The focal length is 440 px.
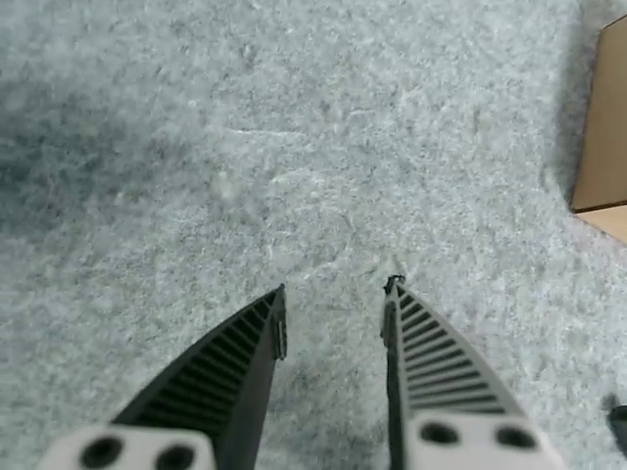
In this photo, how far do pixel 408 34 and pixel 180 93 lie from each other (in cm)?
13.8

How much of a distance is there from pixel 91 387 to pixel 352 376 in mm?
111

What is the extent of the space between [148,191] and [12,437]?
0.338 feet

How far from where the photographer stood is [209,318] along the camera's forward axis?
0.189m

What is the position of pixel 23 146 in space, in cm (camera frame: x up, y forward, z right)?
(3.4, 17.2, -11.3)

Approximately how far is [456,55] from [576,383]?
211 mm

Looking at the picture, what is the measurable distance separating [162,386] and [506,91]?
27.2 cm

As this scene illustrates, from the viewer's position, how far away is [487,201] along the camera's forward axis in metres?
0.261

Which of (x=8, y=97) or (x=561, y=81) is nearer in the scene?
(x=8, y=97)

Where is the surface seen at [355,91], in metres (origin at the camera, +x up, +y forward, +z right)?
(0.076, 0.236, 0.022)

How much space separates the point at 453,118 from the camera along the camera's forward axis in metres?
0.260

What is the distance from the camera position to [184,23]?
20.5 cm

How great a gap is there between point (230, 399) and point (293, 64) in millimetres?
179

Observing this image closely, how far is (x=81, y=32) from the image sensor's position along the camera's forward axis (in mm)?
187

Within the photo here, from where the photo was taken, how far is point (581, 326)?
0.276 meters

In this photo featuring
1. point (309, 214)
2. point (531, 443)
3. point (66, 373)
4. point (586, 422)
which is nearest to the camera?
point (531, 443)

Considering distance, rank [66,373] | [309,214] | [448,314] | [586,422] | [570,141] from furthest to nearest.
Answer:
[570,141] → [586,422] → [448,314] → [309,214] → [66,373]

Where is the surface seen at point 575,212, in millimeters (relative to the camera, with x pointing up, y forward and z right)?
(14, 287, 168)

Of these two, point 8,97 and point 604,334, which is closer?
point 8,97

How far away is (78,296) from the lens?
0.565 ft

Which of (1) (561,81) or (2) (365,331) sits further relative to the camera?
(1) (561,81)

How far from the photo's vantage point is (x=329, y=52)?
23.3 cm

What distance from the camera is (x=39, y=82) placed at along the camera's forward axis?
0.177m
